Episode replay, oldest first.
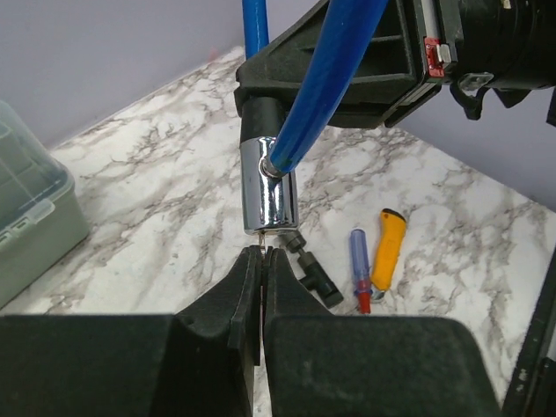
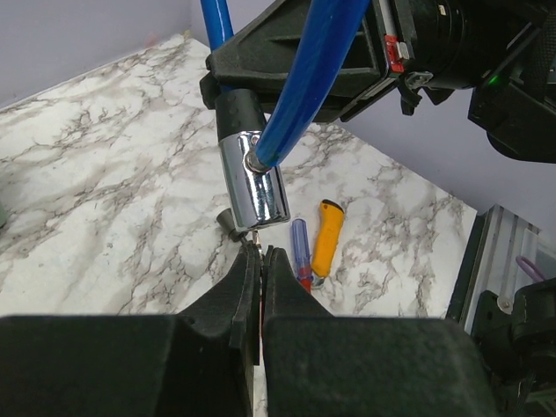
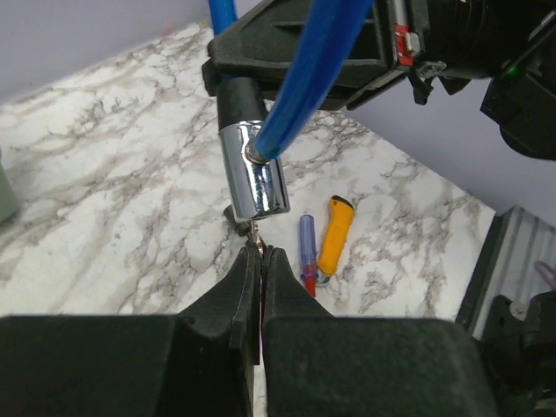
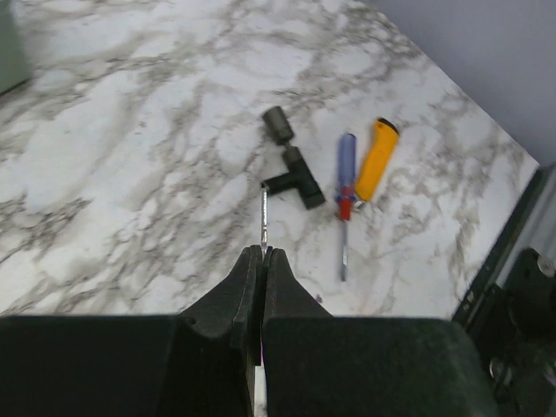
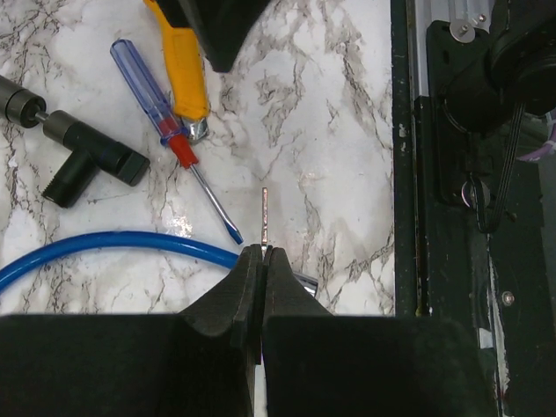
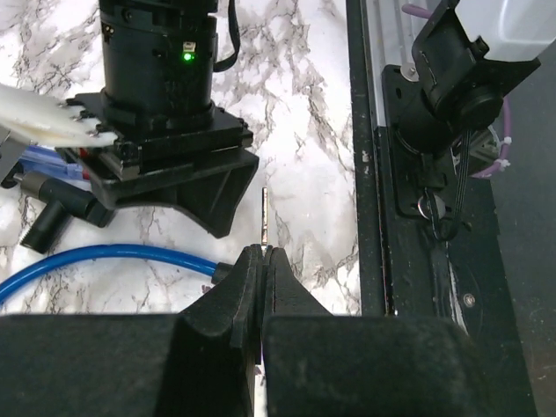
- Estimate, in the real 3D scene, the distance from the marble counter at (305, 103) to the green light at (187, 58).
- Approx. 242 mm.
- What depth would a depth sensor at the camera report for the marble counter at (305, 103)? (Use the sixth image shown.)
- Approx. 394 mm.
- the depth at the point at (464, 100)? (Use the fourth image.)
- Approx. 575 mm.
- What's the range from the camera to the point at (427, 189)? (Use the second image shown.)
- Approx. 640 mm.
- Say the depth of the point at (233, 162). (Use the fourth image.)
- Approx. 407 mm.
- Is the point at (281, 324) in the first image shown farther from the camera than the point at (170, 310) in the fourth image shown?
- No.
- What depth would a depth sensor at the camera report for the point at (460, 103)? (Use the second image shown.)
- Approx. 576 mm.
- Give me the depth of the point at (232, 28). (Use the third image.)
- Approx. 149 mm.
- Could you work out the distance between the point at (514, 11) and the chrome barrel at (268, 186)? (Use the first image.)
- Approx. 165 mm.
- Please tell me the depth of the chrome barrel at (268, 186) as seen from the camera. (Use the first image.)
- Approx. 142 mm.
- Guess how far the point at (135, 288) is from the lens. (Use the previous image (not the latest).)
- Approx. 256 mm.
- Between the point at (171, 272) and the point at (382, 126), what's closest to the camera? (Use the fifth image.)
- The point at (171, 272).
